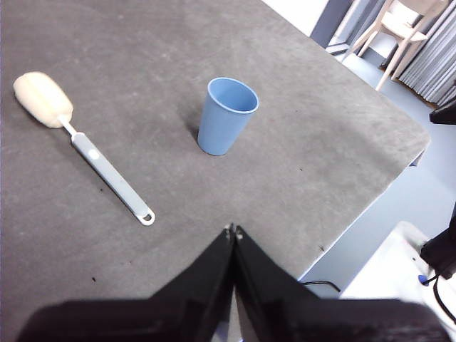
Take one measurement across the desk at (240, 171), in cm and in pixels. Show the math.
Real size ≈ 72.7 cm
Edge pixels: (5, 171), (401, 171)
Size in the image = 401 − 5 = 396 px
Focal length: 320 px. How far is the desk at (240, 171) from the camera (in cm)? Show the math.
Distance from the camera = focal length × real size ÷ size in the image = 320 × 72.7 ÷ 396 = 58.7 cm
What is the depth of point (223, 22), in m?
0.905
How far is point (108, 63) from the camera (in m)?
0.613
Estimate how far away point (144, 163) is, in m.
0.485
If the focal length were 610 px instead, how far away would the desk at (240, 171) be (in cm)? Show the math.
Distance from the camera = focal length × real size ÷ size in the image = 610 × 72.7 ÷ 396 = 112.0 cm
